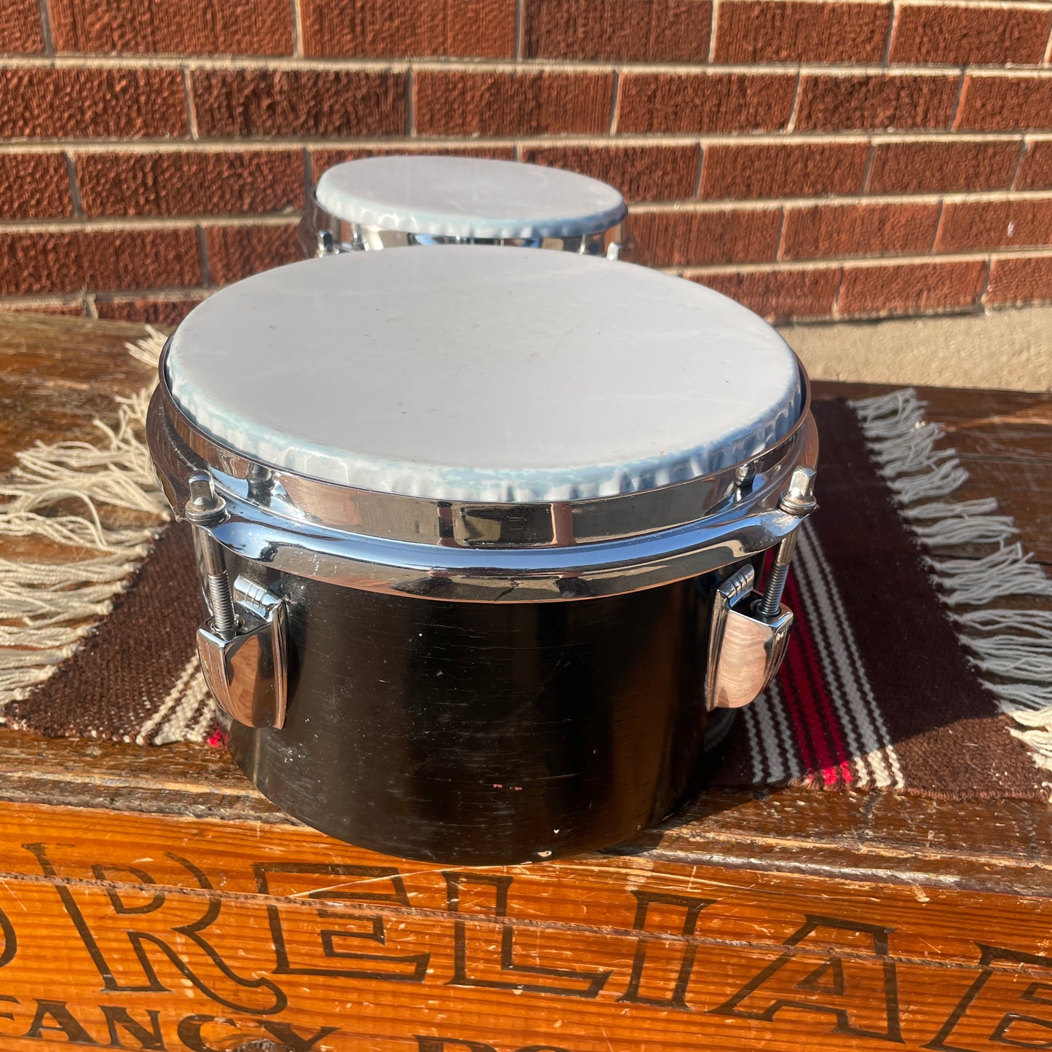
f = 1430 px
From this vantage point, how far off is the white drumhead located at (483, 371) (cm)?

About 55.1 cm

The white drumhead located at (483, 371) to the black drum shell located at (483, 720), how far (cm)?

About 13.3 cm

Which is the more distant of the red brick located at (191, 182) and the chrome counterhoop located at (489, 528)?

The red brick

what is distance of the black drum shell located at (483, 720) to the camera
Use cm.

About 54.4 cm

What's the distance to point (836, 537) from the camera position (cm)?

About 84.7 cm

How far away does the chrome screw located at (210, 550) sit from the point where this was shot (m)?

About 0.525 m

